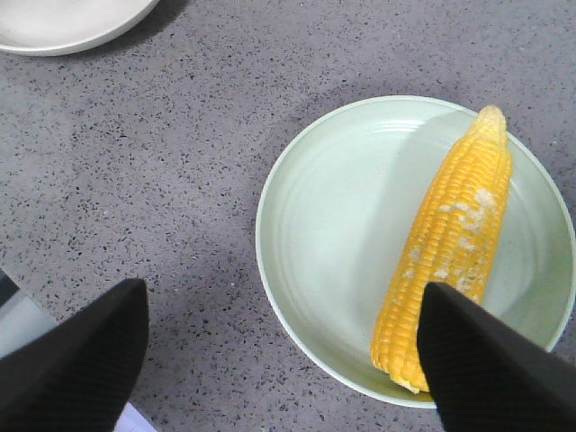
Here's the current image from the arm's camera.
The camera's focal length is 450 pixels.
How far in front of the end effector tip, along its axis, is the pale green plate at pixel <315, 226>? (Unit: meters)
Around 0.16 meters.
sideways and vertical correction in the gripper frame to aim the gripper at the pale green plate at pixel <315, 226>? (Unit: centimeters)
2 centimeters to the right and 5 centimeters down.
